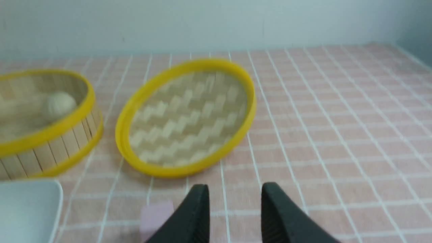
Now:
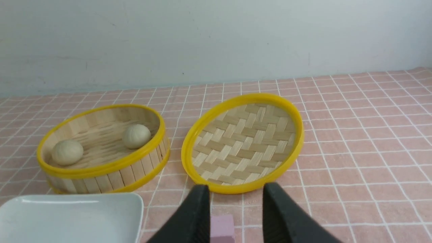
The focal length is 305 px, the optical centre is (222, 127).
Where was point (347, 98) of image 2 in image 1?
[301, 71]
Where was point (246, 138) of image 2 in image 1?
[193, 111]
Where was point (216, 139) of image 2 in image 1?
[159, 114]
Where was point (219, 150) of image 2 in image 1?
[162, 126]
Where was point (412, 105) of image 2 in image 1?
[367, 79]
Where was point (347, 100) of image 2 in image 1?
[302, 74]
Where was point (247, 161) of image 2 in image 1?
[193, 138]
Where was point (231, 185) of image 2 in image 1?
[173, 166]
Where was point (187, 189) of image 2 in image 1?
[122, 174]
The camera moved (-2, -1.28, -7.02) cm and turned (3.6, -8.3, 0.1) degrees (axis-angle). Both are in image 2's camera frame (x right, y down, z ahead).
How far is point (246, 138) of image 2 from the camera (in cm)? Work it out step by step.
Same point in image 1: (193, 111)
Lens distortion: small
Without the rotation = (193, 111) rotated by (-3.6, 8.3, -0.1) degrees = (237, 130)
Disparity in x = 237 - 246 = -9 px, too small to triangulate
Estimated depth ~ 57.6 cm
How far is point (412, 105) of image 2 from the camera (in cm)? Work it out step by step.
Same point in image 1: (367, 79)
Lens distortion: small
Without the rotation = (367, 79) rotated by (-3.6, 8.3, -0.1) degrees = (424, 95)
Disparity in x = 424 - 412 = 12 px
Pixels from centre = 424 - 222 = 202 px
Depth = (focal length * move right - pixels from centre * move ahead) / disparity = (305 * (-2) - 202 * (-7.02)) / 12 = (-610 - (-1418.04)) / 12 = 808.04 / 12 = 67.3 cm
